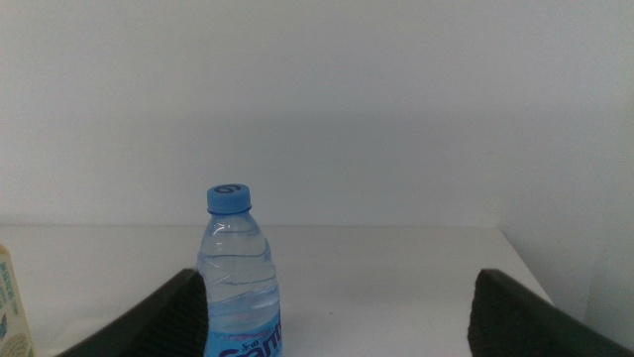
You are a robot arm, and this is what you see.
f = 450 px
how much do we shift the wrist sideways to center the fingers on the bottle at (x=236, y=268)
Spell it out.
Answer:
seven centimetres to the left
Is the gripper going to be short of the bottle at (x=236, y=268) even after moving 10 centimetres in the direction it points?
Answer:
yes
